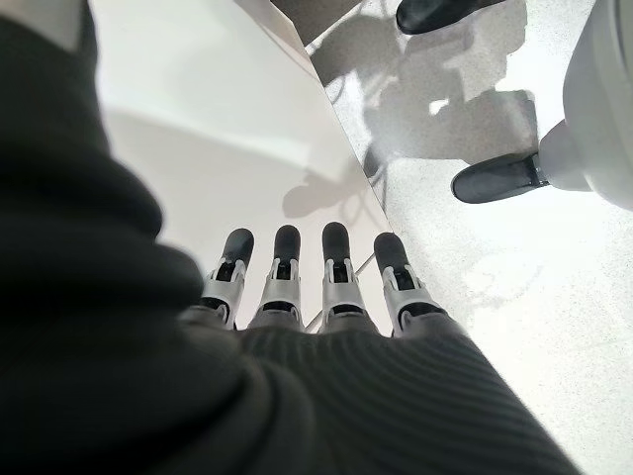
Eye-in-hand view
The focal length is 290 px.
(1) Please report the distance between the lens and point (377, 145). No need to be exact.
Solution: The depth is 53 cm.
(2) Given 37 cm, is point (503, 324) nearer the camera than that? (yes/no)
Solution: no
(3) dist point (441, 121) to point (457, 92)? No need to be exact.
Solution: Around 5 cm, point to point.
(4) what's the real distance point (447, 55) to point (503, 324)
No need to be exact.
Solution: Roughly 44 cm.
